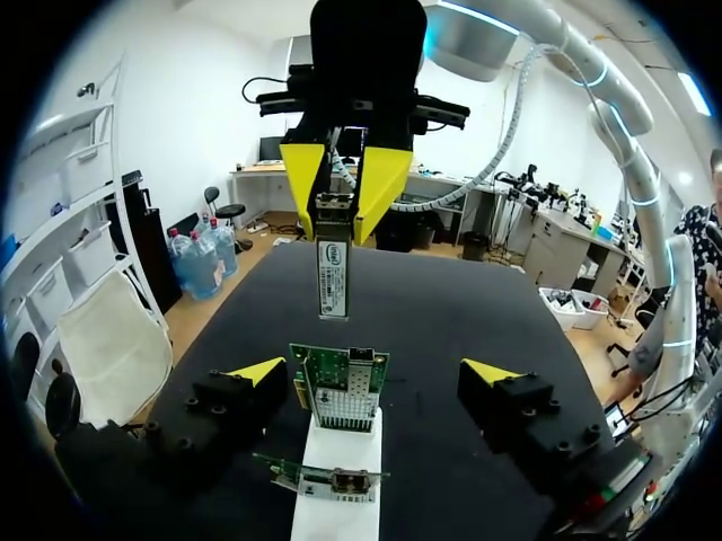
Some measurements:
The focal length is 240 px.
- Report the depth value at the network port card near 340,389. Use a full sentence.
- The scene depth at the network port card near 340,389 is 16.4 cm.
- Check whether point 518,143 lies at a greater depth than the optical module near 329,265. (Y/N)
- Y
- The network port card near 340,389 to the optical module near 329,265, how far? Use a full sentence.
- The segment joining the network port card near 340,389 and the optical module near 329,265 has a length of 11.4 cm.
